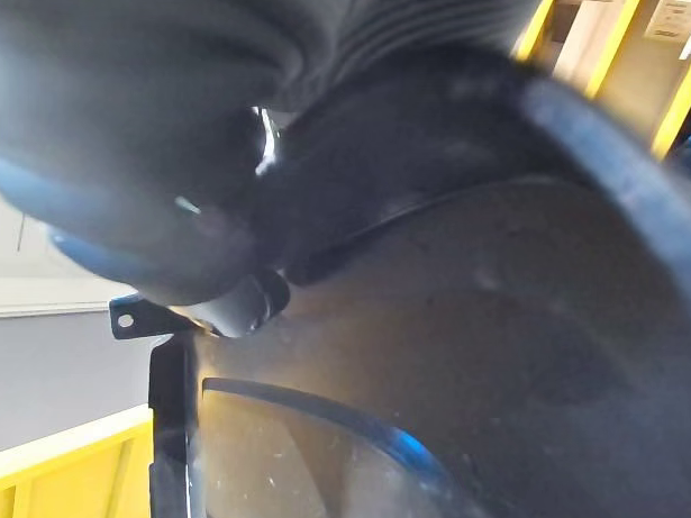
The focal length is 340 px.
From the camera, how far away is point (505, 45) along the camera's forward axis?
2.46 inches

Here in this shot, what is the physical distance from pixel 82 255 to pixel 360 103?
6.6 centimetres

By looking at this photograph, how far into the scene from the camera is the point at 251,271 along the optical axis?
9.5 cm

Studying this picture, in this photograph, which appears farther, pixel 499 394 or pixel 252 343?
pixel 252 343

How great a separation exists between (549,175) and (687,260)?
29 millimetres

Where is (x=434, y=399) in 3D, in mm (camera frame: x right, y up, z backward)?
(22, -35, -84)

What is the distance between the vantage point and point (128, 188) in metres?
0.055

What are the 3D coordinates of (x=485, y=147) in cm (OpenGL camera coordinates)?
(3.1, 2.5, -7.7)

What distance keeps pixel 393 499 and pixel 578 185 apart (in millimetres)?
87

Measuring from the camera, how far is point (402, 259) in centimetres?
9.8

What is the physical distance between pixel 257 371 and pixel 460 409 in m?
0.075

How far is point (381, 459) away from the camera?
8.7 cm

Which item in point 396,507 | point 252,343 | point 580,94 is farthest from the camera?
point 252,343

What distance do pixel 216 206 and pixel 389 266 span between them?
52 mm

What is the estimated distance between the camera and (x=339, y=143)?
0.272ft

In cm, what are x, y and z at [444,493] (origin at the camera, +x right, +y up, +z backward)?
(2.3, -5.4, -7.7)

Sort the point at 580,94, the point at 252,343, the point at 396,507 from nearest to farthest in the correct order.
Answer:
the point at 580,94
the point at 396,507
the point at 252,343

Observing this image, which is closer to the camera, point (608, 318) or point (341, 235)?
point (608, 318)

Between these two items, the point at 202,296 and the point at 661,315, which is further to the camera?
the point at 202,296

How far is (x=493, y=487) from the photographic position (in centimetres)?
7.1

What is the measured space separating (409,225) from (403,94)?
0.036 metres

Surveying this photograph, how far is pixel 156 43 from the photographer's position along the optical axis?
44 mm

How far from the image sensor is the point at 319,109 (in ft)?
0.249
